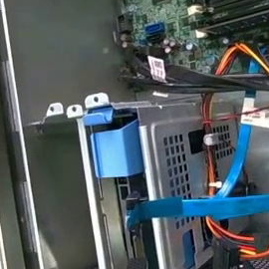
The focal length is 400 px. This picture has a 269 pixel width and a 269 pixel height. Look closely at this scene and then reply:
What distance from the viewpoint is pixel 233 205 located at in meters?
0.175

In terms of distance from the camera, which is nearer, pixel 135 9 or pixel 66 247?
pixel 66 247

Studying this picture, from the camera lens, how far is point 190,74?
0.271 m

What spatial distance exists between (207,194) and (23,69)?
0.147 metres

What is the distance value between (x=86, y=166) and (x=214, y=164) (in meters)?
0.095

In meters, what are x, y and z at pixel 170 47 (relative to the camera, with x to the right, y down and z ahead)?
(0.032, -0.077, 0.344)

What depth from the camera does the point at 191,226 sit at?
25.6 centimetres

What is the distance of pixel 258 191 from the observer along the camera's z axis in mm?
336

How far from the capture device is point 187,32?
1.122ft

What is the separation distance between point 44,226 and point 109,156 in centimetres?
7.7

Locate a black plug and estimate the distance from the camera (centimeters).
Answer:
(227, 264), 16.3 centimeters

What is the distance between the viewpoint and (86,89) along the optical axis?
0.323 meters

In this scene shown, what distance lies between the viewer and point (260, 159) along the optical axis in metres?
0.332

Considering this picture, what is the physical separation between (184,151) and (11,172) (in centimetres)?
10.9

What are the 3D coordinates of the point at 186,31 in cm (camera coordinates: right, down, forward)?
(4.6, -9.1, 34.3)

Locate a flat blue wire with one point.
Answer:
(204, 208)

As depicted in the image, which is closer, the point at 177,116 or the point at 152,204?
the point at 152,204

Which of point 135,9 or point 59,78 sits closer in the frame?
point 59,78

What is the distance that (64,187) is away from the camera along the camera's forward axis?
29.5 centimetres
